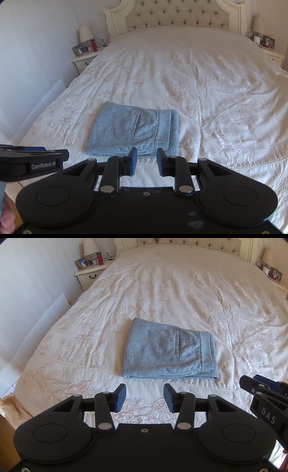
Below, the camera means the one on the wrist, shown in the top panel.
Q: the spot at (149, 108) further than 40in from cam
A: nope
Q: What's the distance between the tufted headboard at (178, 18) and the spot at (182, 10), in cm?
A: approx. 13.7cm
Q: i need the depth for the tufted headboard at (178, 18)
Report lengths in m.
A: approx. 1.352m
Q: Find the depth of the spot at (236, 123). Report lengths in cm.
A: approx. 44.0cm
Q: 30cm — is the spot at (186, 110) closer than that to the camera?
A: nope
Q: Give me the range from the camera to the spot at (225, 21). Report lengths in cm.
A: approx. 121.0cm
